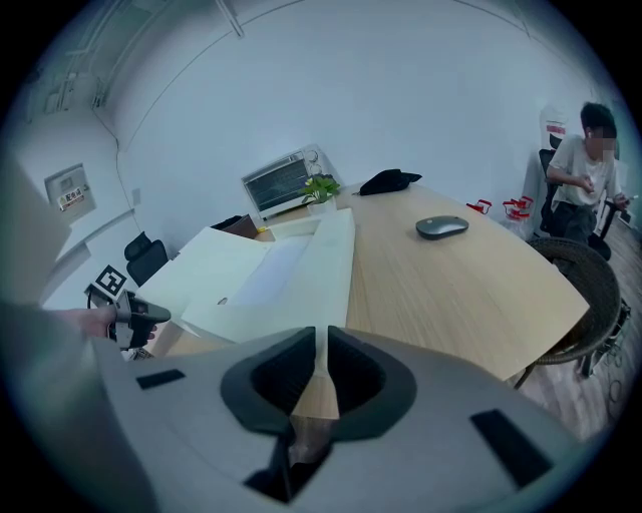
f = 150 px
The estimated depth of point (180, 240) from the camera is 49 inches.
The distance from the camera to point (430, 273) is 7 inches.
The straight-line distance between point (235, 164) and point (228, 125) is 11 inches.
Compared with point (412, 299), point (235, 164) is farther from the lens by 27 inches.
